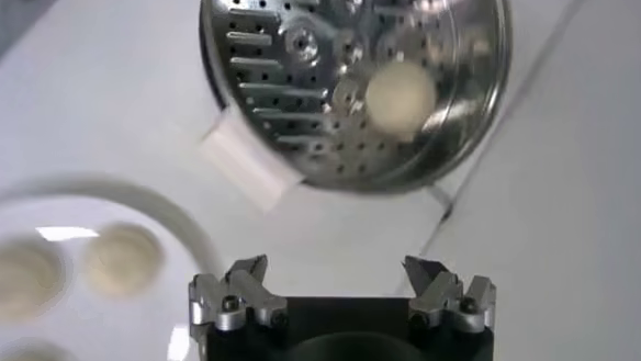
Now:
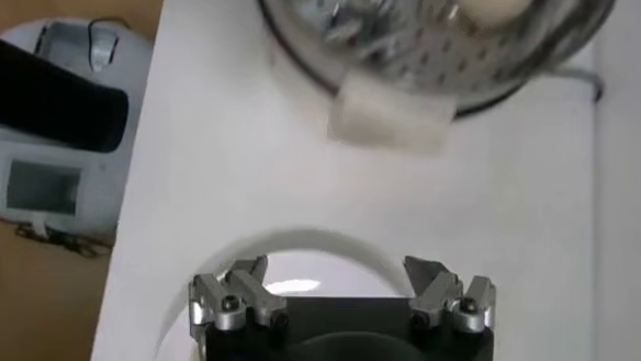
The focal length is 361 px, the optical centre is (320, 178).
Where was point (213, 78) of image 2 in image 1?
[145, 35]
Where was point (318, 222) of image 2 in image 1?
[195, 207]
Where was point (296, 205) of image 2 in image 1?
[180, 185]
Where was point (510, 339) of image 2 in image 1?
hidden
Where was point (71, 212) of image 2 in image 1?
out of view
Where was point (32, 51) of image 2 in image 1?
out of view
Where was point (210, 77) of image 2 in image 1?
[142, 32]
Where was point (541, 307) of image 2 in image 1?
hidden
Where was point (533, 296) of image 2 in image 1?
hidden
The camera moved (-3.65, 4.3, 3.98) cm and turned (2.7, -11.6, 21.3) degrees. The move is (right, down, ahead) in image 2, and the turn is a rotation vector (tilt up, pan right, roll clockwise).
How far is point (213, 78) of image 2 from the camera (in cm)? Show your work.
Same point in image 1: (145, 35)
Lens distortion: small
With the camera's turn undone = (145, 35) rotated by (-2.7, 11.6, -21.3) degrees = (196, 118)
Shift in y = 118 - 78 = 40 px
Pixels from centre = 118 - 178 = -60 px
Depth = (focal length × move down - pixels from centre × move ahead) / shift = (361 × 4.3 - (-60) × 3.98) / 40 = (1552.3 - (-238.8)) / 40 = 1791.1 / 40 = 44.8 cm
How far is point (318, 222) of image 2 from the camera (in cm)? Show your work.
Same point in image 1: (195, 207)
Lens distortion: small
With the camera's turn undone = (195, 207) rotated by (-2.7, 11.6, -21.3) degrees = (291, 251)
Shift in y = 251 - 222 = 29 px
Pixels from centre = 251 - 178 = 73 px
Depth = (focal length × move down - pixels from centre × move ahead) / shift = (361 × 4.3 - 73 × 3.98) / 29 = (1552.3 - 290.54) / 29 = 1261.76 / 29 = 43.5 cm
